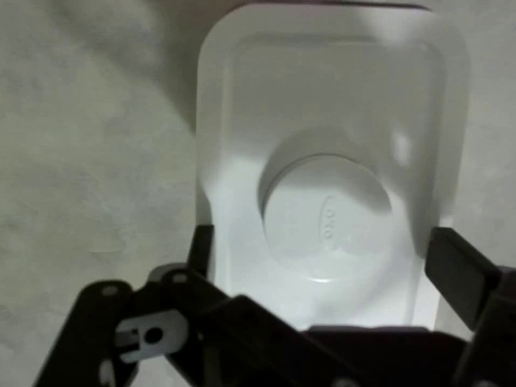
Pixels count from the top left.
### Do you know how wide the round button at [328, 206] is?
5.2 cm

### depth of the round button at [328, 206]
16.0 cm

